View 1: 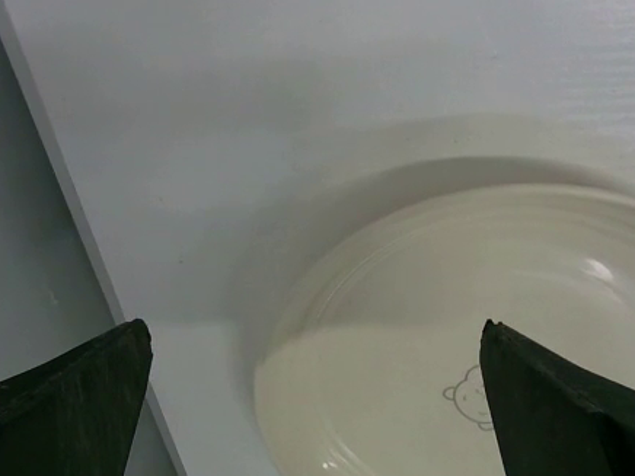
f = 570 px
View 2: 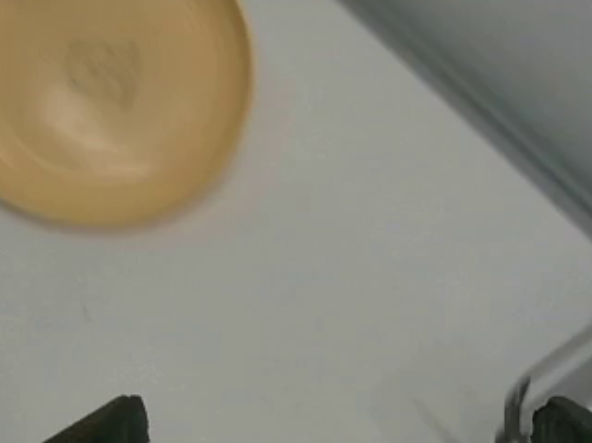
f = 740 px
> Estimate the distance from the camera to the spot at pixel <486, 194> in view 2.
54.3 cm
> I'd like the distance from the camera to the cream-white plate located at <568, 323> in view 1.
21.2 cm
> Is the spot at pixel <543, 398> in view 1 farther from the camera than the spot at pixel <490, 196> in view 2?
no
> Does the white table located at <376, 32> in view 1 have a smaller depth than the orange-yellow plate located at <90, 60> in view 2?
yes
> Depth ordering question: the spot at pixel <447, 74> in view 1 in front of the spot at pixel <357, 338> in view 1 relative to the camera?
yes
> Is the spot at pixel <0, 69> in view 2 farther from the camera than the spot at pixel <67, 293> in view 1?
yes
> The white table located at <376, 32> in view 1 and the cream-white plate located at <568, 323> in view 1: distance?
12.8 cm
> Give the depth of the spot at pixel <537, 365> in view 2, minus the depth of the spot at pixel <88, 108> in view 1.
24.3 cm
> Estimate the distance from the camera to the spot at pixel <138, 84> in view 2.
49.6 cm
